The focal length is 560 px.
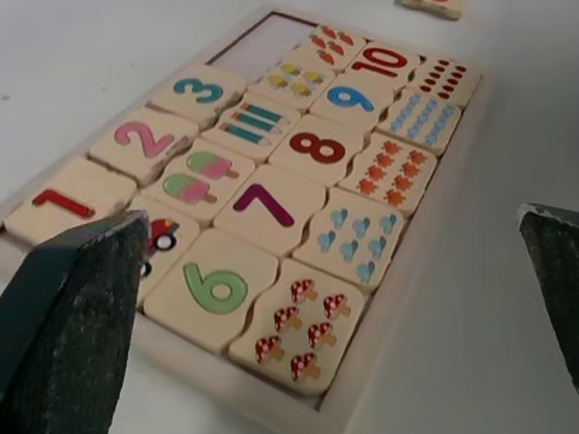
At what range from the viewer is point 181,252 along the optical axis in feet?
0.56

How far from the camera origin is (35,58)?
24.3 centimetres

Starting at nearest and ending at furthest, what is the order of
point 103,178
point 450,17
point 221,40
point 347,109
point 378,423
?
point 378,423, point 103,178, point 347,109, point 221,40, point 450,17

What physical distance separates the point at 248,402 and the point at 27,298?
0.09 m

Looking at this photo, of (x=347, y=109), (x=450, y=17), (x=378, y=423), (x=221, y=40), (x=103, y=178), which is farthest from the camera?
(x=450, y=17)

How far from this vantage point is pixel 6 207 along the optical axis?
18.0 centimetres

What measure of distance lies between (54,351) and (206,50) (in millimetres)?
216

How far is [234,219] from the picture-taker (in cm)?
18.2

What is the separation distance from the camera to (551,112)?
0.25 metres

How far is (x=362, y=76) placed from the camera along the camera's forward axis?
9.75 inches

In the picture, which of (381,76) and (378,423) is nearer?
(378,423)

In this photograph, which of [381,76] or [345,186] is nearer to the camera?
[345,186]

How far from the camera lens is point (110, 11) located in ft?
0.91

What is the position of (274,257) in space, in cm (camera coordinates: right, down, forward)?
(-0.5, 1.2, 17.3)

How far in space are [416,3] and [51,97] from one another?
20.6 centimetres

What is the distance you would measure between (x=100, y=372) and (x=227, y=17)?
24.1 cm

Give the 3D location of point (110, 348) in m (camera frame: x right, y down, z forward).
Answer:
(-0.027, 0.019, 0.084)

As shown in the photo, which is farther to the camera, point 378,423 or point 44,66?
point 44,66

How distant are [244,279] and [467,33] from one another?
0.21 meters

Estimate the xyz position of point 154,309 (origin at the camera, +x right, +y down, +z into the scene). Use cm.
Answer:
(-3.8, 2.5, 15.6)

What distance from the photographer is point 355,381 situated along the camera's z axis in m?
0.15

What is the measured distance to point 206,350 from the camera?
5.95 inches

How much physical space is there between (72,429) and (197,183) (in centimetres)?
12.7
